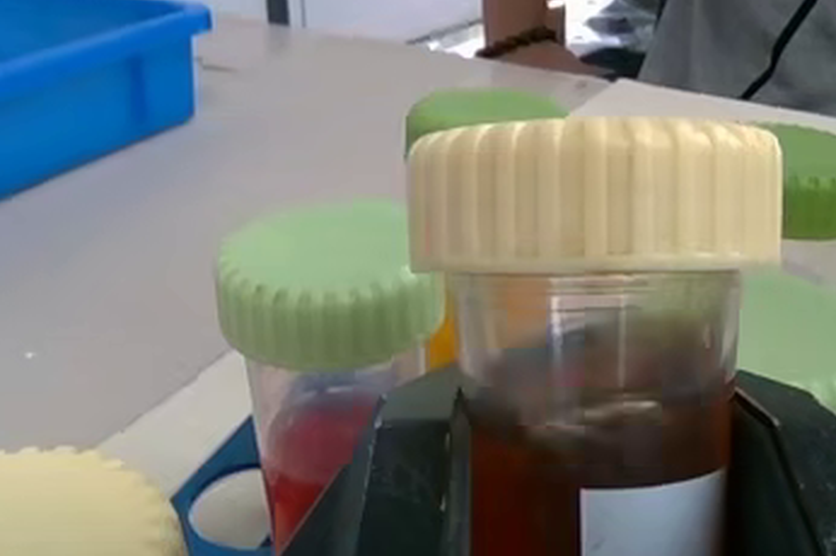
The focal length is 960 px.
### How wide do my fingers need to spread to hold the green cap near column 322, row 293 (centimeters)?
Just about 3.0 cm.

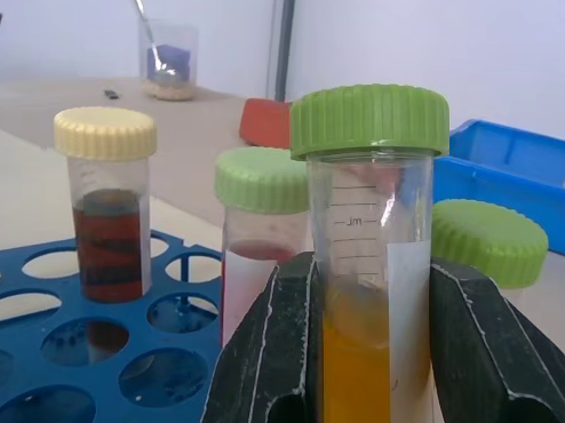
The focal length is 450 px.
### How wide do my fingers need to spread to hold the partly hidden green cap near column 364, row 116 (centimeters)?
Just about 1.0 cm.

